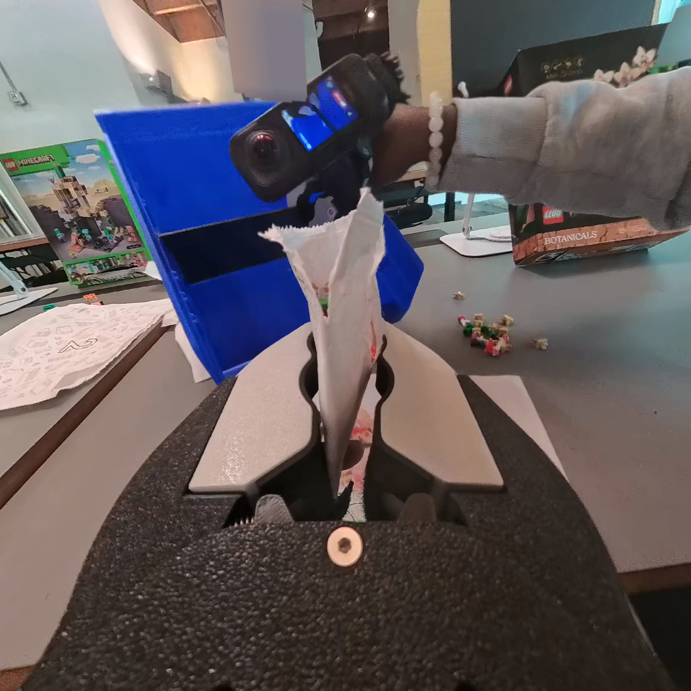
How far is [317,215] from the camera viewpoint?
29.3 centimetres

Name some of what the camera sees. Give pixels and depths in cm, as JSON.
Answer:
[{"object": "booklet", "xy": [518, 403], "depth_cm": 21.9}, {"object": "printed white sheet", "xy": [63, 347], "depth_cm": 38.5}, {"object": "dark toy box", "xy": [583, 239], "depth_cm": 38.3}, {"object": "grey table", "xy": [579, 411], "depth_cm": 20.5}, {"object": "green toy box", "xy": [82, 213], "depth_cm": 61.9}, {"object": "blue plastic bin", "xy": [209, 179], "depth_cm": 34.7}]

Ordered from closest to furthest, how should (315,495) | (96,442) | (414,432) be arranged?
(414,432) < (315,495) < (96,442)

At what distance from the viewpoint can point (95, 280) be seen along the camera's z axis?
2.226 feet

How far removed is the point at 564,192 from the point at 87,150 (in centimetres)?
81.4

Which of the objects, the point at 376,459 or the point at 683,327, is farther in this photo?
the point at 683,327

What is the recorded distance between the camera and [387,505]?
0.165 meters

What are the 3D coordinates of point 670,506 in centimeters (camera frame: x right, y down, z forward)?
(16.6, 8.2, 14.8)

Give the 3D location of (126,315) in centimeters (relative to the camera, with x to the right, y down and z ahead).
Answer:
(-34.5, -4.7, 45.7)

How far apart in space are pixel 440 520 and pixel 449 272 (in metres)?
0.449

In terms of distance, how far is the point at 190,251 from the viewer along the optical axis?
0.276m

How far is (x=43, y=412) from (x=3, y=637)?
19.5cm

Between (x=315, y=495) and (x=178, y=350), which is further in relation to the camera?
(x=178, y=350)

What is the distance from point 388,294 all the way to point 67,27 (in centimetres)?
562.7

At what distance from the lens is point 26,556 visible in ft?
0.566

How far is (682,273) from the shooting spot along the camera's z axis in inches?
13.91

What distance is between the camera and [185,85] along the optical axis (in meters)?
4.920

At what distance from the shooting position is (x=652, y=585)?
0.128 m
